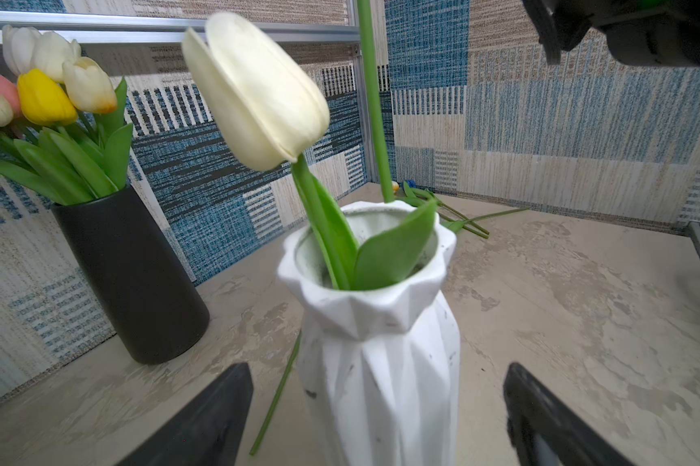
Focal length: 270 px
If a tool sweeps the black vase located at [152, 304] leftward in the camera image, does the black vase located at [152, 304] get closer to the white vase located at [380, 344]?
no
Sweeping a sheet leftward across the whole view, which ends up covered first: the black vase located at [152, 304] or the white vase located at [380, 344]?
the white vase
